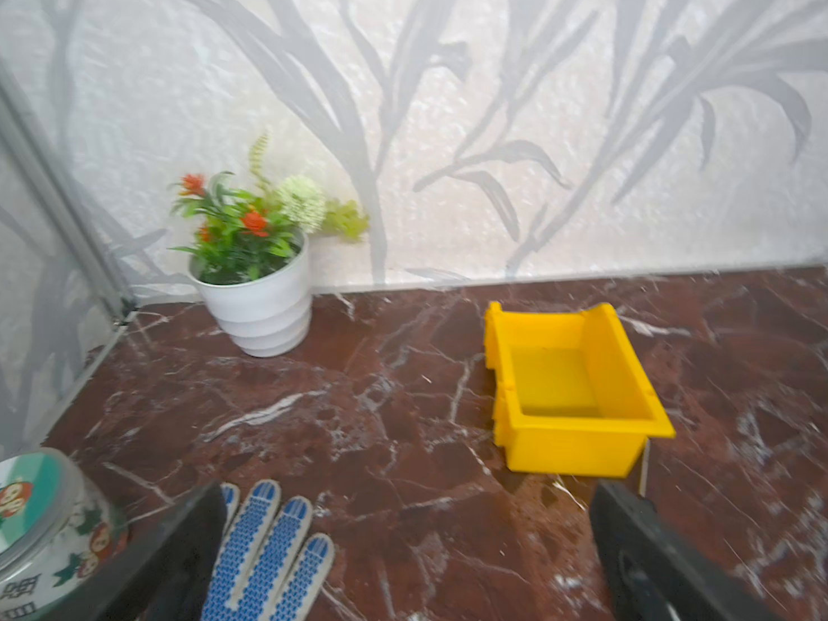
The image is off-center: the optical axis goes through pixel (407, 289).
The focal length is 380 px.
> What is the position of the white flowerpot expressed in the camera frame? Axes: x right, y down, z forward. Answer in inches.
(-6.1, 0.8, 15.7)
> Using the camera axes x right, y down, z forward, what are the x, y, z coordinates of the printed jar in inches?
(-9.3, 5.4, 9.3)
> Relative to the camera, what is the 3D location of the blue-dotted glove? Give three values in inches along the axes x right, y down, z forward.
(-4.2, 8.1, 10.8)
